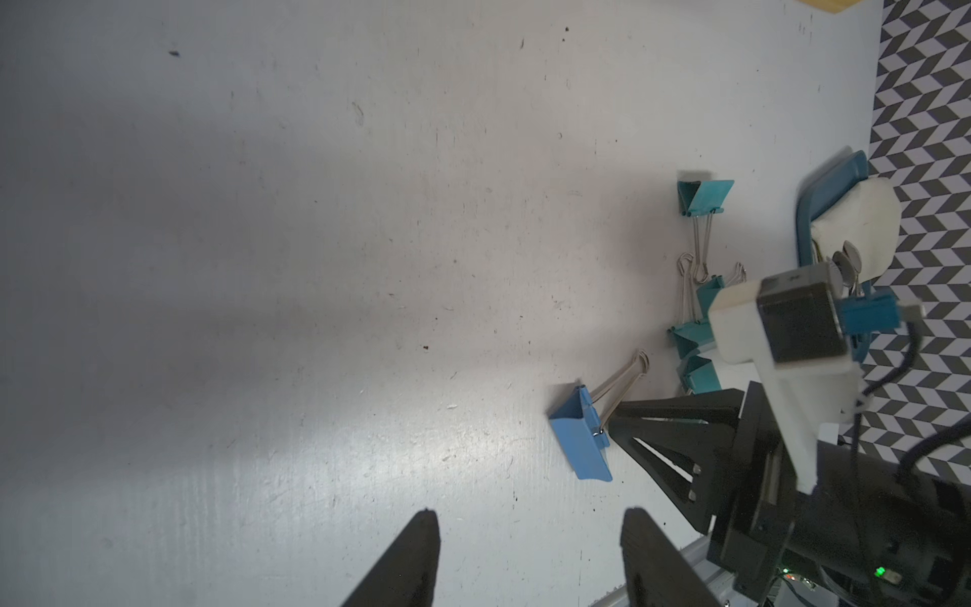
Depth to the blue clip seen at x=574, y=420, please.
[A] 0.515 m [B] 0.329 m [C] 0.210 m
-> [C]
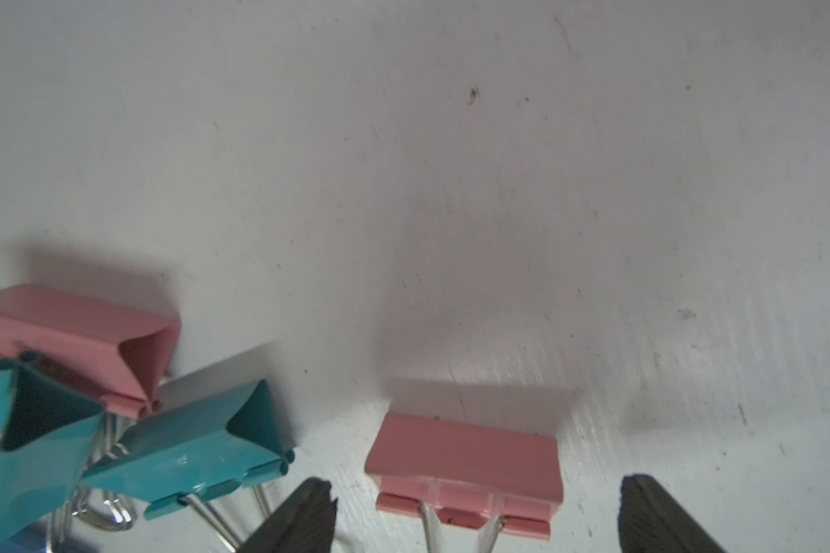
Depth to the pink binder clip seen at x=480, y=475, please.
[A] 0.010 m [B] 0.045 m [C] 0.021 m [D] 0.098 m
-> [D]
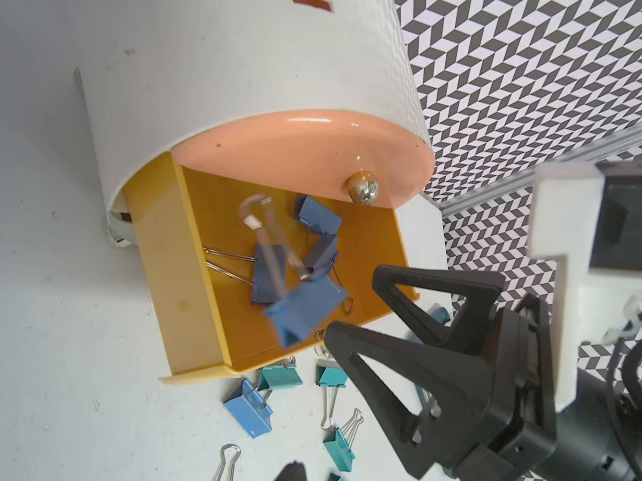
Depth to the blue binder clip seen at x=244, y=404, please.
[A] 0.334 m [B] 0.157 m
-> [A]
